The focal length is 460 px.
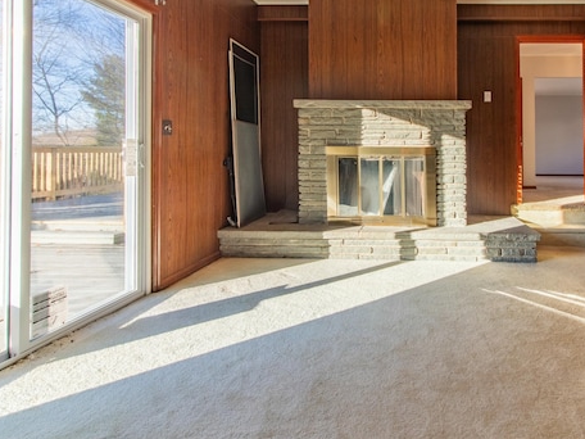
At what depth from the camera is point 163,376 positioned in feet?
6.78

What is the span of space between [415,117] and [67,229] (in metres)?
3.25

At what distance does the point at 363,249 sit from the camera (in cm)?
432

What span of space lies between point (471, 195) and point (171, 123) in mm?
3637

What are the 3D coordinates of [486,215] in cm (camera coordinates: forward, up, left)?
(533, 5, -232)

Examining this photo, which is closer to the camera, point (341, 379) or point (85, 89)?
point (341, 379)

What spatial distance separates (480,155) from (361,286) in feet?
9.70

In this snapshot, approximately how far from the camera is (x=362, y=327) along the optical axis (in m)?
2.55

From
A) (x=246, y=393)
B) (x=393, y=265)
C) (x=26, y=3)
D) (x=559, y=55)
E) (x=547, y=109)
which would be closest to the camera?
(x=246, y=393)

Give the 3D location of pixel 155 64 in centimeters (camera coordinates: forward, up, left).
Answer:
(331, 108, 95)

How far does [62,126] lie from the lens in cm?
260

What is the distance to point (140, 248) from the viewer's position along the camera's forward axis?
3.29m

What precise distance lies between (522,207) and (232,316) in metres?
3.85

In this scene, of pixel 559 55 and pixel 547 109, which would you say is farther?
pixel 547 109

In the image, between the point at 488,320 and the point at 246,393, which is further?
the point at 488,320

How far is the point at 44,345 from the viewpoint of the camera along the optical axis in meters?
2.46

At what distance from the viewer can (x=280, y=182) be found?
5.70m

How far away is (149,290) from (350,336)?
161 centimetres

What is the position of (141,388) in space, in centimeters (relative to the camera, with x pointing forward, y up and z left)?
(197, -69, 61)

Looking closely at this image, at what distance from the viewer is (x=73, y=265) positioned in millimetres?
2862

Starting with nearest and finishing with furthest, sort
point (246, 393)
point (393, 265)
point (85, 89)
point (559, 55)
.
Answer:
point (246, 393)
point (85, 89)
point (393, 265)
point (559, 55)

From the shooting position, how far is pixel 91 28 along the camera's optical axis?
2.81 meters

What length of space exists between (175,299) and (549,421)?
7.77 feet
